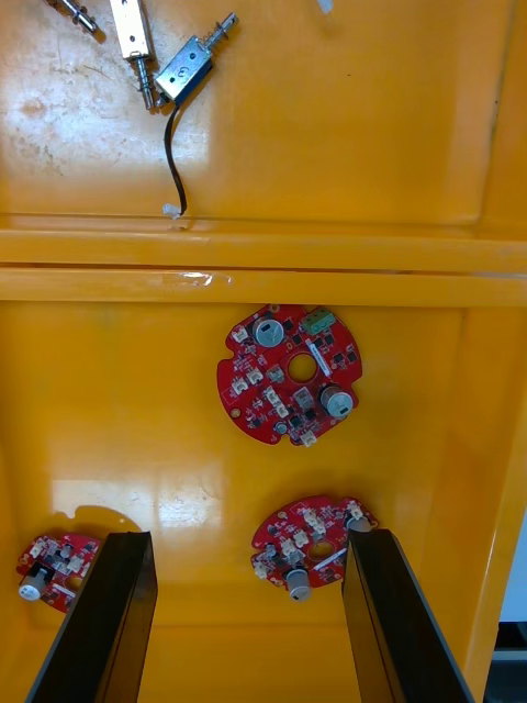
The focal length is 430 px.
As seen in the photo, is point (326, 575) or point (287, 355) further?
point (326, 575)

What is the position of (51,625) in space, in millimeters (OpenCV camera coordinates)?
(-157, 221, 331)

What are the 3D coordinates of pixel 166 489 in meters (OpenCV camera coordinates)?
(-0.060, 0.103, 0.299)

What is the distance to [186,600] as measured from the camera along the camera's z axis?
0.329 m

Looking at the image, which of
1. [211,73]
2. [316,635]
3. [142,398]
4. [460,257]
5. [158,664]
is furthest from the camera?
[316,635]

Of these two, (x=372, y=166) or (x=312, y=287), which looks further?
(x=372, y=166)

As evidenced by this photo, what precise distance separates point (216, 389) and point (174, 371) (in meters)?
0.030

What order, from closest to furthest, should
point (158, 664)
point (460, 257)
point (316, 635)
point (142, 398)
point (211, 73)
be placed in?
point (460, 257) → point (211, 73) → point (142, 398) → point (158, 664) → point (316, 635)

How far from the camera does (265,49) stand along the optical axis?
22.6cm

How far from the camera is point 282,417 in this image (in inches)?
10.66

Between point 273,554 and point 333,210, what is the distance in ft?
0.765

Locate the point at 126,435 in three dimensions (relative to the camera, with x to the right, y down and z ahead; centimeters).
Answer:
(-8.4, 6.3, 28.7)

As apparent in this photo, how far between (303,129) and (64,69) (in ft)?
0.430

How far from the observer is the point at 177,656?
12.50 inches

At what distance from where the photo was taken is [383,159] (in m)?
0.243

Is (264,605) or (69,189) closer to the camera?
(69,189)

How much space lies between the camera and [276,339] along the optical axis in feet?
0.820

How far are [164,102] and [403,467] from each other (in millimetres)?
274

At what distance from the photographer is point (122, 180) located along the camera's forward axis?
243 millimetres

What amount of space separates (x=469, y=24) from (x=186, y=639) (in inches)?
17.40

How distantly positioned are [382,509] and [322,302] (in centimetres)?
18.7

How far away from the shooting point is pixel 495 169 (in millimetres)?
240

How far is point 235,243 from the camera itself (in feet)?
0.629
